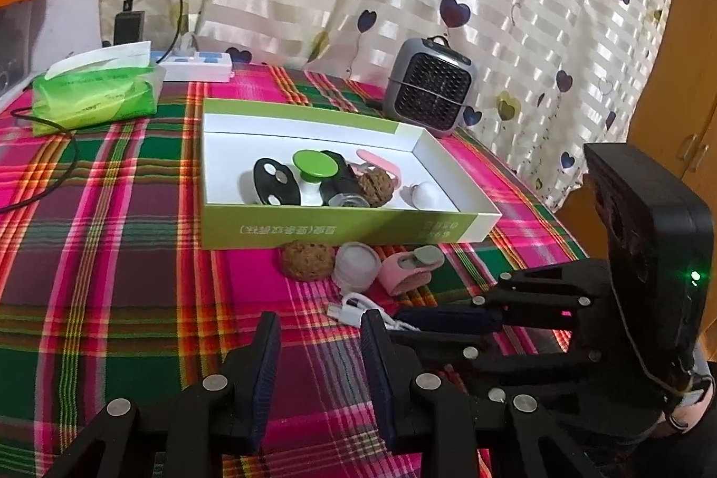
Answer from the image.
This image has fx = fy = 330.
> If the power strip and the black disc were towed in a line straight toward the camera, would the power strip be in front? Return JSON.
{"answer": "no"}
> After turning the image 90 degrees counterclockwise, is the power strip below or above the pink clip? Return JSON.
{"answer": "below"}
> If you scanned the image starting at its left edge, which would you reach last, the pink clip or the black disc? Return JSON.
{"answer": "the pink clip"}
> Moving the power strip the greatest distance sideways to touch a side border, which border, right or left, would it touch? Return JSON.
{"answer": "right"}
> A shout from the camera bounces off each object. Which of the green tissue pack or the power strip sends its echo back quicker? Return JSON.
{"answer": "the green tissue pack"}
